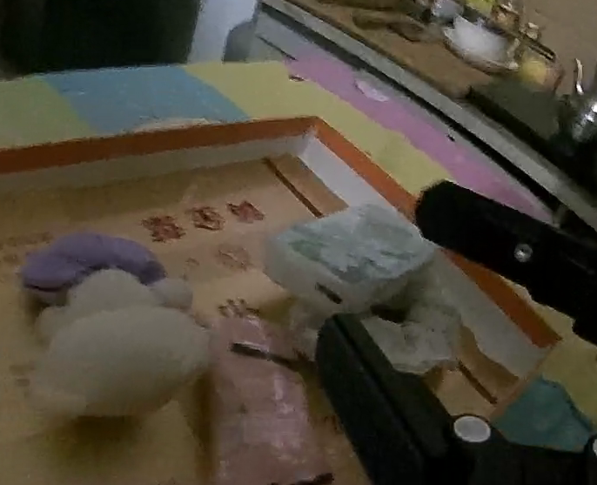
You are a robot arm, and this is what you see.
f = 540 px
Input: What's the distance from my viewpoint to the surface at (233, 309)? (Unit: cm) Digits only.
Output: 24.9
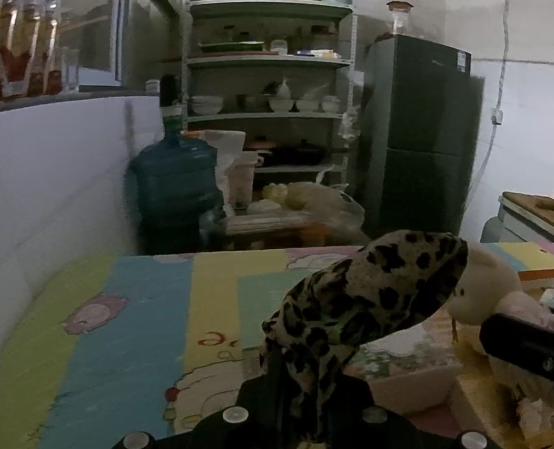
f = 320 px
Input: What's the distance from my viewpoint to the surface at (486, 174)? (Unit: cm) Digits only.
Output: 181.3
